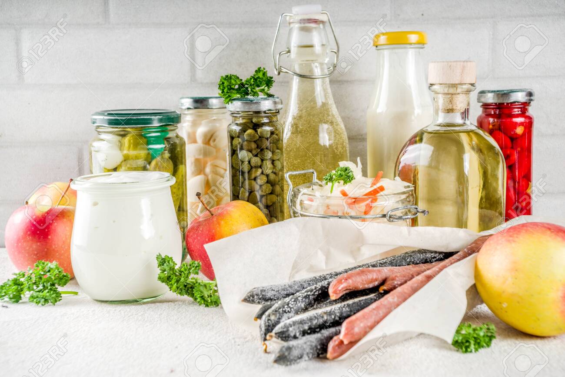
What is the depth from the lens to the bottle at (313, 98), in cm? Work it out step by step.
Edges: (320, 5), (285, 218)
Physical size parallel to the image plane ≈ 18.3 cm
Apparent size = sqrt((320 - 285)^2 + (218 - 5)^2) = 216 px
Focal length ≈ 860 px
Distance from the camera = focal length * physical size / apparent size = 860 * 18.3 / 216 = 72.9 cm
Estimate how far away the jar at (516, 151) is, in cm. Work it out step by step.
Edges: (509, 89), (507, 219)
Physical size parallel to the image plane ≈ 10.7 cm
Apparent size = sqrt((509 - 507)^2 + (219 - 89)^2) = 130 px
Distance from the camera = focal length * physical size / apparent size = 860 * 10.7 / 130 = 70.8 cm
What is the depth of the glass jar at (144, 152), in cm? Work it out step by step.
Edges: (178, 113), (182, 258)
Physical size parallel to the image plane ≈ 11.5 cm
Apparent size = sqrt((182 - 178)^2 + (258 - 113)^2) = 145 px
Distance from the camera = focal length * physical size / apparent size = 860 * 11.5 / 145 = 68.2 cm
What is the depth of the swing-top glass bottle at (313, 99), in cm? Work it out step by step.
Edges: (320, 6), (284, 217)
Physical size parallel to the image plane ≈ 18.2 cm
Apparent size = sqrt((320 - 284)^2 + (217 - 6)^2) = 214 px
Distance from the camera = focal length * physical size / apparent size = 860 * 18.2 / 214 = 73.1 cm
